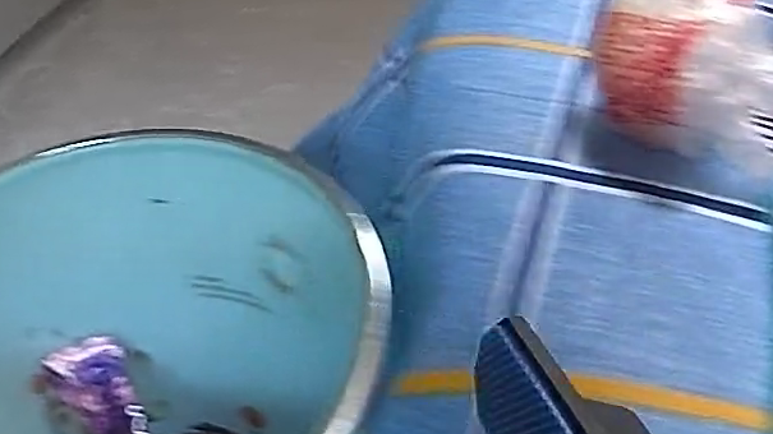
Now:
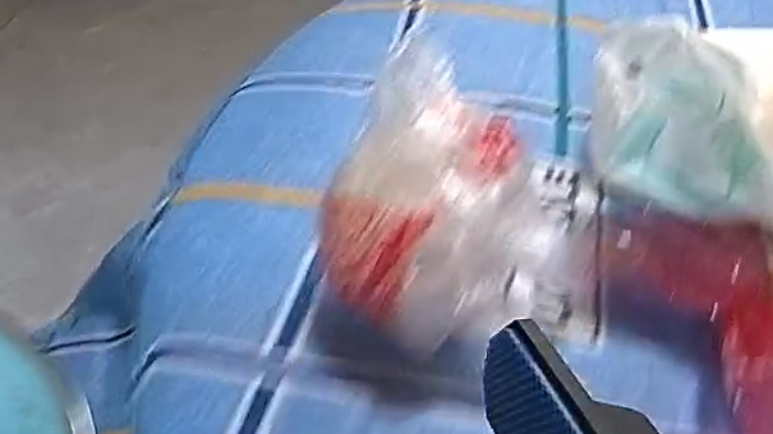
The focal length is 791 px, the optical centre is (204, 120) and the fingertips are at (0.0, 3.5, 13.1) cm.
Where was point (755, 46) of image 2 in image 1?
out of view
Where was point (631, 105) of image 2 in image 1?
out of view
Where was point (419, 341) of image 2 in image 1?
[686, 144]
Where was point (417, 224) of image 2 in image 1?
[687, 33]
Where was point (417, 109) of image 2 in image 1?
out of view
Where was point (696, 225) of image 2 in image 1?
out of view
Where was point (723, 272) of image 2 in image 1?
out of view
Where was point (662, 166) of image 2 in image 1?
out of view
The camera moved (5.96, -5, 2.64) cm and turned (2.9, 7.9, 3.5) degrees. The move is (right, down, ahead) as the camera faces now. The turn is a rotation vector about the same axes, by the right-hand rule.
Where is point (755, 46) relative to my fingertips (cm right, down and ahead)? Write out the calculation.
Same point in image 1: out of view, so can't triangulate
Estimated depth ≈ 22.7 cm
Right of the camera ≈ 19.3 cm
Down from the camera ≈ -2.6 cm
From the fingertips = (right, down, depth) - fingertips = (19.3, -2.6, 22.7) - (0.0, 3.5, 13.1) = (19.3, -6.1, 9.6) cm
Between the fingers? no
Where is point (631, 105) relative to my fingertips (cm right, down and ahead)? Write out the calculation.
Same point in image 1: out of view, so can't triangulate
Estimated depth ≈ 21.0 cm
Right of the camera ≈ 12.7 cm
Down from the camera ≈ -0.5 cm
From the fingertips = (right, down, depth) - fingertips = (12.7, -0.5, 21.0) - (0.0, 3.5, 13.1) = (12.7, -4.0, 7.9) cm
Between the fingers? no
